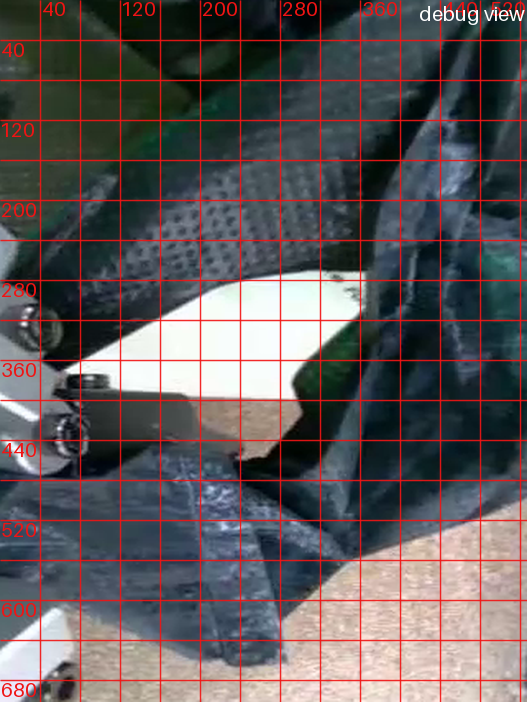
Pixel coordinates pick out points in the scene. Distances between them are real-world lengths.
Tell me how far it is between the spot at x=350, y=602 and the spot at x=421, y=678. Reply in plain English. It's about 9.1 cm.
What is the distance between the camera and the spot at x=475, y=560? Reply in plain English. Its depth is about 44.6 cm.
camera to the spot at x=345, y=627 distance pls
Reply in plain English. Roughly 37.3 cm from the viewpoint.
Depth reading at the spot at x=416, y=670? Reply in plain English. It's 40.0 cm away.
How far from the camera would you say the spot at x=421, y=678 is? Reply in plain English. 40.1 cm.
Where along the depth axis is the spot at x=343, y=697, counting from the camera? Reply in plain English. It's 36.4 cm away.
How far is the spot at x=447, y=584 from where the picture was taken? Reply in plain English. Approximately 42.7 cm.
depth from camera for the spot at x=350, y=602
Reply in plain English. Depth: 37.7 cm.
